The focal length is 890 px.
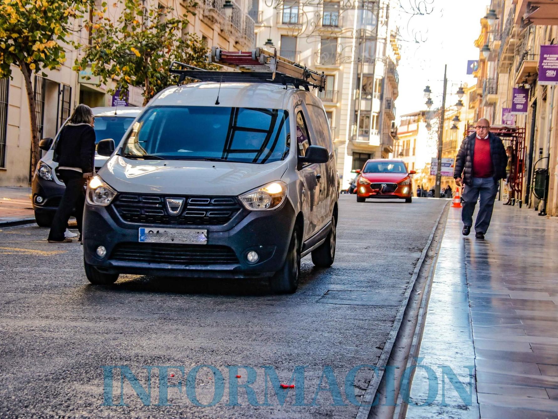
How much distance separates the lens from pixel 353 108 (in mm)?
75251

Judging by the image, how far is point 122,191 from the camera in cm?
731

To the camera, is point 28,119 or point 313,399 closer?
point 313,399

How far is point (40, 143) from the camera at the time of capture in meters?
13.4

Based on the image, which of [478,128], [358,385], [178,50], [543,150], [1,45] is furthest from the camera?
[543,150]

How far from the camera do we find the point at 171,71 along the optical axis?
9.40 m

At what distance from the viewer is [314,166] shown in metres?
8.78

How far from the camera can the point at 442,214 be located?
23737 millimetres

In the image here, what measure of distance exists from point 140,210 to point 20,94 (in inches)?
768

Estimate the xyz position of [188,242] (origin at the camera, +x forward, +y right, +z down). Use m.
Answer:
(7.14, -0.73, 0.26)

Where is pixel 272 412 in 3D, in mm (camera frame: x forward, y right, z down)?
(3975, -28, 903)

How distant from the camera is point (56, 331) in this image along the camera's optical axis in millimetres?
5648

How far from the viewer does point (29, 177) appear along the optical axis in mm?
26281

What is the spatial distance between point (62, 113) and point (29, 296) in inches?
865

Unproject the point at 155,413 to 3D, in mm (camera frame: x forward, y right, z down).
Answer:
(3887, -537, 889)

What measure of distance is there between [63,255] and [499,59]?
156 feet

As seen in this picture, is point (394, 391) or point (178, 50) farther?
point (178, 50)

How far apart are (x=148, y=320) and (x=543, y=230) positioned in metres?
12.4

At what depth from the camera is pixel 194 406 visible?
4012mm

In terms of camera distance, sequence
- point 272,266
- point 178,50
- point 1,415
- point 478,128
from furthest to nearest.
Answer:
point 178,50
point 478,128
point 272,266
point 1,415

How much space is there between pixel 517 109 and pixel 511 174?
2.99 metres

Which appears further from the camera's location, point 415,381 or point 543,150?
point 543,150

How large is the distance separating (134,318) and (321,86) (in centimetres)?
496
